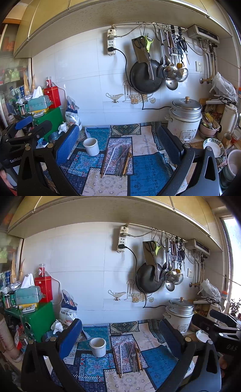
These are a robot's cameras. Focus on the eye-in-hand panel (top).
From the camera's viewpoint, the farther of the spot at pixel (111, 122) and the rice cooker at (185, 117) is the spot at pixel (111, 122).
The camera depth at the patterned patchwork mat at (147, 167) is 15 in.
The distance from the camera to the spot at pixel (79, 36) is 23 in.
The distance between the lens and the spot at pixel (72, 142) is 3 in.
The spot at pixel (113, 144) appears at a camera distance of 24 in.
